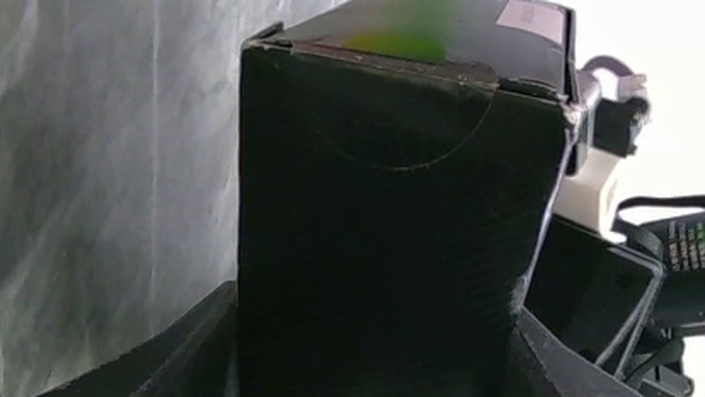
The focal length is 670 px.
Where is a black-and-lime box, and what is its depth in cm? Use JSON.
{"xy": [411, 116], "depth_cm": 9.7}
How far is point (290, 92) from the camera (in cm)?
9.9
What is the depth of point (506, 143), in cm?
9.8
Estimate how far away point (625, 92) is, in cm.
25.8
